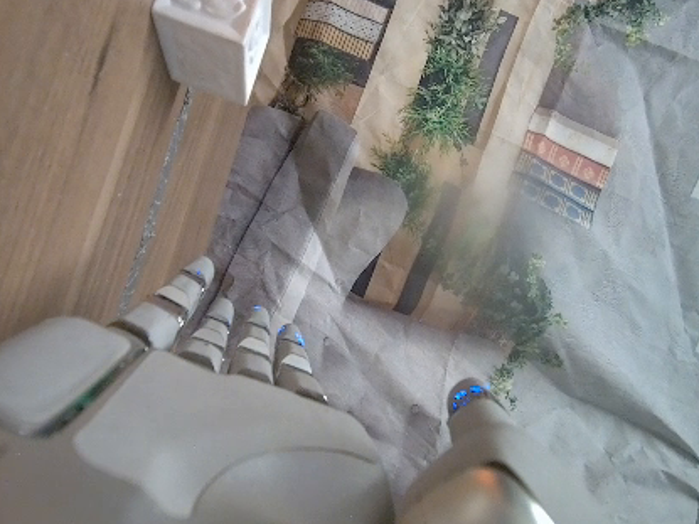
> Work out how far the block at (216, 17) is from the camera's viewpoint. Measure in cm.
About 19.4 cm
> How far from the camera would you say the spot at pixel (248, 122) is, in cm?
About 54.7 cm
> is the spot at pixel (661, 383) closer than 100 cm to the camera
Yes
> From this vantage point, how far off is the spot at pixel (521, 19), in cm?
About 65.8 cm
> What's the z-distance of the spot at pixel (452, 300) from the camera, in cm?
About 58.9 cm
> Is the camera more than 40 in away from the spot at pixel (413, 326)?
No
